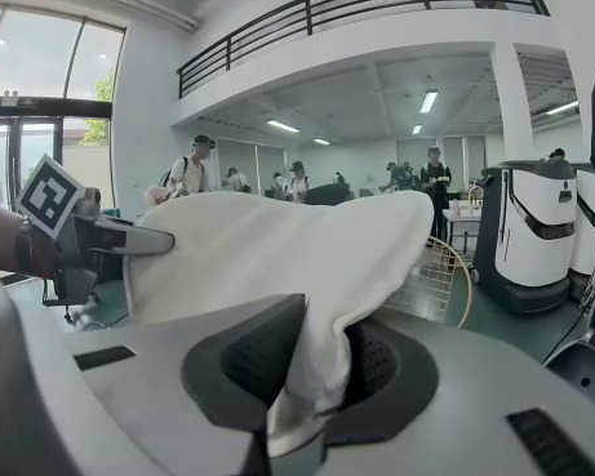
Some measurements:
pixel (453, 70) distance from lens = 165.2 centimetres.
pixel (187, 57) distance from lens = 279.6 centimetres.
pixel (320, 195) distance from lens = 89.0 centimetres.
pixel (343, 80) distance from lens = 238.3 centimetres.
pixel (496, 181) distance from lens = 99.7 centimetres.
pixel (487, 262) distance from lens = 118.3 centimetres.
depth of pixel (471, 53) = 117.3 centimetres.
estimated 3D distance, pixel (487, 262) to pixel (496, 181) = 65.6 centimetres.
